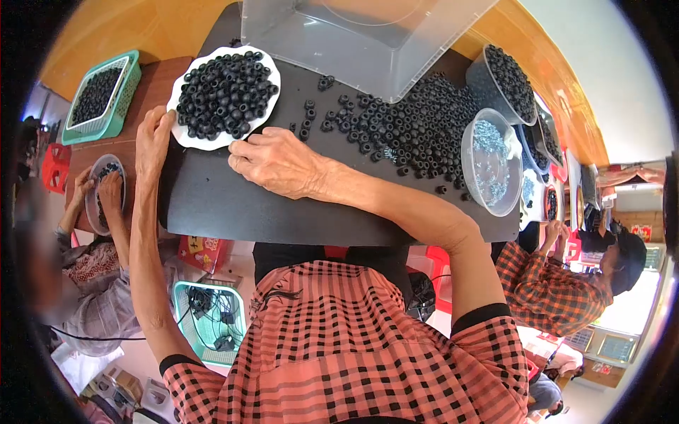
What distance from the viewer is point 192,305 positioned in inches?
26.67

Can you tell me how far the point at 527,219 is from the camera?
2.027ft

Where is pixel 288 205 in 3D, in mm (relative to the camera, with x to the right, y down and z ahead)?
(-102, -2, 372)

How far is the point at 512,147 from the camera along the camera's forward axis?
1.390ft

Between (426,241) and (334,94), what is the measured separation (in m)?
0.27

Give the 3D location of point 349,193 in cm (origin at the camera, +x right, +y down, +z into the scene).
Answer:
(0.2, -1.6, 26.1)

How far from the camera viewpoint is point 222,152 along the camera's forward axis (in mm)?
267

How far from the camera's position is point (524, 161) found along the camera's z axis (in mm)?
549

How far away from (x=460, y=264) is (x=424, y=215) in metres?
0.08

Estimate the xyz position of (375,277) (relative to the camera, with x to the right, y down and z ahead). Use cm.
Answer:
(5.8, 14.7, 43.5)

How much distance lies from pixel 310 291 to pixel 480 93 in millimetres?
555

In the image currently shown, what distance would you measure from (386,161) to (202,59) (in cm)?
36.1

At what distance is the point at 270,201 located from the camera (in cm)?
35.8

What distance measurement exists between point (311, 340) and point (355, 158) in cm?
27.3

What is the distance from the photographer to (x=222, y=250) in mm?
854

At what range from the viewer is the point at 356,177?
0.863 feet

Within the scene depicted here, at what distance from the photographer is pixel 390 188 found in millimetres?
265
